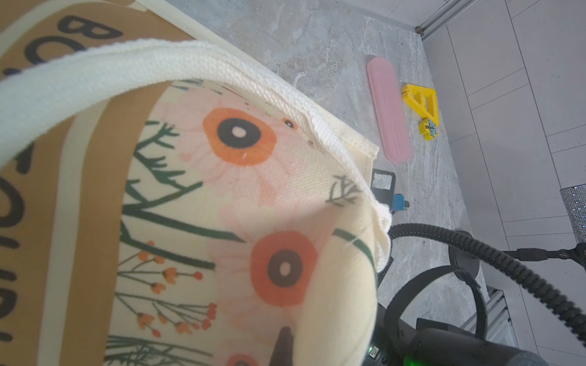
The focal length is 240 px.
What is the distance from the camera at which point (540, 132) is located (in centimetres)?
54.6

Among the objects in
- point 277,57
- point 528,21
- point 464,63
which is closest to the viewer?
point 277,57

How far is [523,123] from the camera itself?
0.568 m

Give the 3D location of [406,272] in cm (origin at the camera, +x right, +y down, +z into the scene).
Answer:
(22.5, 16.8, 46.1)

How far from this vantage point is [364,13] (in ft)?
1.856

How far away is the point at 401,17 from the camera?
633 millimetres

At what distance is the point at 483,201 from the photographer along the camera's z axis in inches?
25.56

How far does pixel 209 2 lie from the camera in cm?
36.5

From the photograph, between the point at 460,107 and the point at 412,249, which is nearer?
the point at 412,249

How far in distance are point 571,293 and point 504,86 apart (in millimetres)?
479

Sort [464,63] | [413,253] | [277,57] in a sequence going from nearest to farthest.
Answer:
1. [277,57]
2. [413,253]
3. [464,63]

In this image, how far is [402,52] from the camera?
24.45 inches

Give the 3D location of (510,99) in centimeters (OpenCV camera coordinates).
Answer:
(53.0, -18.9, 58.2)

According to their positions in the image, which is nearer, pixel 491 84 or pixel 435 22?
pixel 491 84

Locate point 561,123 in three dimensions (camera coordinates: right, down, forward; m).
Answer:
(0.589, -0.120, 0.520)

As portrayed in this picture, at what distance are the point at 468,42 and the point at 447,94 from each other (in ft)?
0.400

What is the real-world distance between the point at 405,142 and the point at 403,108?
8.0cm

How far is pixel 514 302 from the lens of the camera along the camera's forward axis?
2.013 ft

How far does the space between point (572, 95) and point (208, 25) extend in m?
0.726

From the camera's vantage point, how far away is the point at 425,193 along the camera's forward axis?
549mm

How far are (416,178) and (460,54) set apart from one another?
373 millimetres

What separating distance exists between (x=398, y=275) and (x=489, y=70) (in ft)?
1.789

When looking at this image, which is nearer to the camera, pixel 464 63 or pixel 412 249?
pixel 412 249
